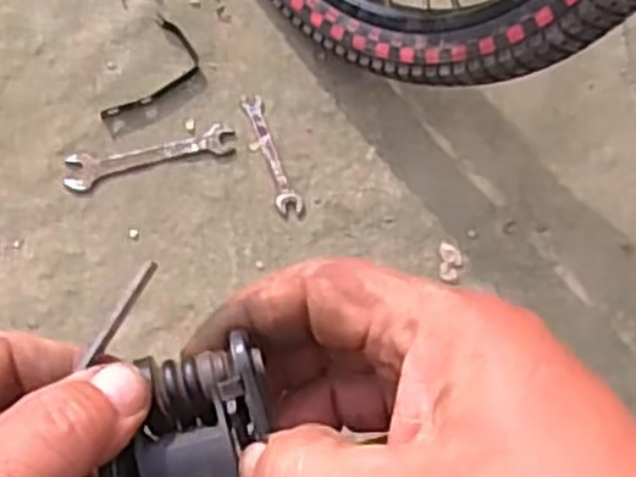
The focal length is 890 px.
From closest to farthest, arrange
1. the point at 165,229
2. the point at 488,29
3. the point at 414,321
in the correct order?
the point at 414,321, the point at 488,29, the point at 165,229

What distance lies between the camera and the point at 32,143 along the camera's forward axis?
0.742 metres

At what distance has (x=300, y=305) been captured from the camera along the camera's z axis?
0.241 metres

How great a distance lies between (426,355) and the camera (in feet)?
0.721

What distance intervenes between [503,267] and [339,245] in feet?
0.464

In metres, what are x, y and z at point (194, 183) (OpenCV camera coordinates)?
(-0.107, -0.048, 0.762)

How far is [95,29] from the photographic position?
2.553 feet

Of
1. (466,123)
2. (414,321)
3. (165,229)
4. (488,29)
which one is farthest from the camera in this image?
(466,123)

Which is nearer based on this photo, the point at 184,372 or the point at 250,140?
the point at 184,372

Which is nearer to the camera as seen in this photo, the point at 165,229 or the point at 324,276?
the point at 324,276

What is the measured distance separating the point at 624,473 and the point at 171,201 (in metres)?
0.591

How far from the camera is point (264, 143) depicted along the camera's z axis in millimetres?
784

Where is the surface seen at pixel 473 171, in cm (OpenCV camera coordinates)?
(13.4, -6.0, 82.0)

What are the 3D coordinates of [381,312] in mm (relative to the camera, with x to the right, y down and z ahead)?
(15, 19, 228)

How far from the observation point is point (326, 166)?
791mm

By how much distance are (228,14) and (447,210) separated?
0.265m

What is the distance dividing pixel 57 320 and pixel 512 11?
0.416 metres

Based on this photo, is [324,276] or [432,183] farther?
[432,183]

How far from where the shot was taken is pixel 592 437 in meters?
0.202

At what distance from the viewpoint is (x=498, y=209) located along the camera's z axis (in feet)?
2.671

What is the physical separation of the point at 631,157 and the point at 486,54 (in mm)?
252

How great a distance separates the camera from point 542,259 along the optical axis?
80.7 centimetres

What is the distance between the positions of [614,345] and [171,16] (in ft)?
1.560
